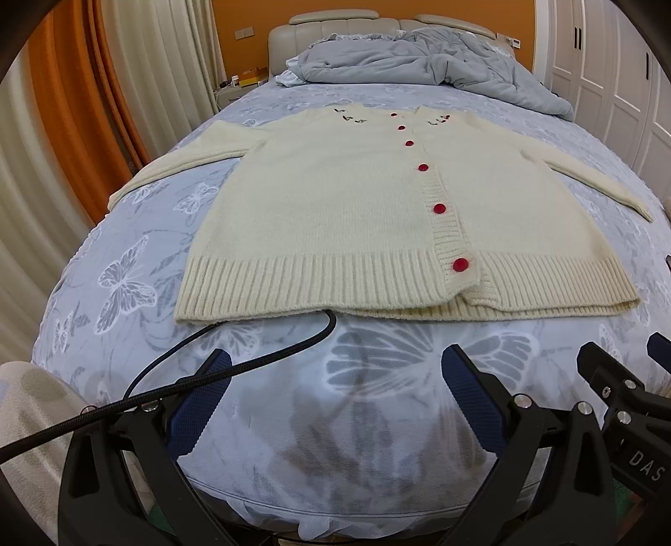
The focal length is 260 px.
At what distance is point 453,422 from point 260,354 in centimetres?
13.6

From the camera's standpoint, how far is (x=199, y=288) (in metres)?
0.186

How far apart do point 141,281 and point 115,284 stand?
5.2cm

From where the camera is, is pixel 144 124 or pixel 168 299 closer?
pixel 168 299

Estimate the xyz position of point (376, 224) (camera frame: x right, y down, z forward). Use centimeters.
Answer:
(3.7, -4.5, 22.8)

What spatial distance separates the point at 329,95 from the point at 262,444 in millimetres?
862

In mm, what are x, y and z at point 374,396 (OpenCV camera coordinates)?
(24, 75, 145)

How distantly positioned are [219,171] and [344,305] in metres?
0.321

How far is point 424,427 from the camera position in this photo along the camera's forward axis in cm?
12.8

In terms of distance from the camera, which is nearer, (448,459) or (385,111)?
(448,459)

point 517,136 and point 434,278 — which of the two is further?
point 517,136

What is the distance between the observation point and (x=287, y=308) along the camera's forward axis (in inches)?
6.96

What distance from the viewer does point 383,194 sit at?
25.6cm

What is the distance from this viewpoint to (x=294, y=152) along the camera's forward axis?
1.122 ft

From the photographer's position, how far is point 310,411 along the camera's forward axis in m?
0.142

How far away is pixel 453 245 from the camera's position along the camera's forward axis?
0.651 feet

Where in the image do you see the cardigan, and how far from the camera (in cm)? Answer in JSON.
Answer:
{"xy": [335, 201], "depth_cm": 25.5}

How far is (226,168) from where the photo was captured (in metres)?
0.360
